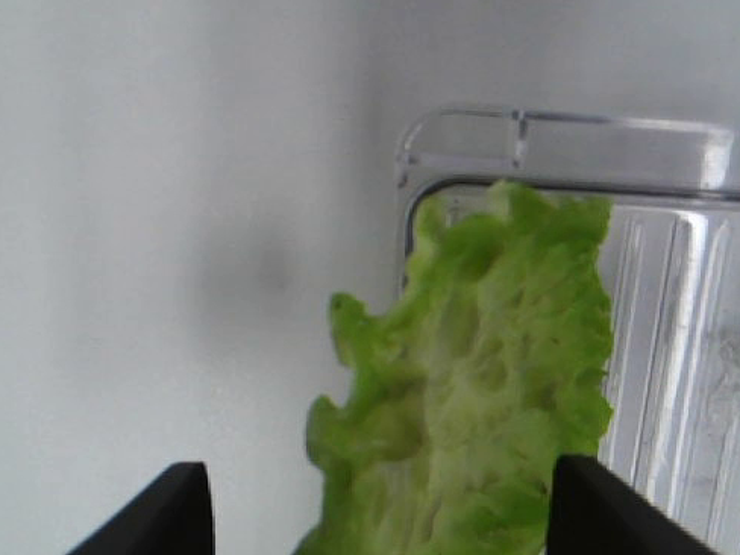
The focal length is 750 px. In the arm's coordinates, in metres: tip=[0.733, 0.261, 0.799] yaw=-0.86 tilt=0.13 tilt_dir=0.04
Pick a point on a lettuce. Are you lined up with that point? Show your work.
Lettuce: at (479, 372)
Going straight down, the gripper lands at: (377, 512)
Offset right in the image ~ 0.025 m
Offset up in the image ~ 0.011 m
Image right, in the arm's axes = (cos(yaw), sin(yaw)) = (cos(-0.86), sin(-0.86)) = (0.652, -0.758)
Image up, in the arm's axes = (-sin(yaw), cos(yaw)) = (0.758, 0.652)
Move = offset right * image right + offset up * image up = 0.025 * (0.652, -0.758) + 0.011 * (0.758, 0.652) = (0.025, -0.012) m
Target = tip + move = (0.733, 0.261) + (0.025, -0.012) = (0.758, 0.249) m
Distance to move = sqrt(0.025**2 + (-0.012)**2) = 0.028 m
Lined up (within 0.02 m)? 0.028 >= 0.02, so no
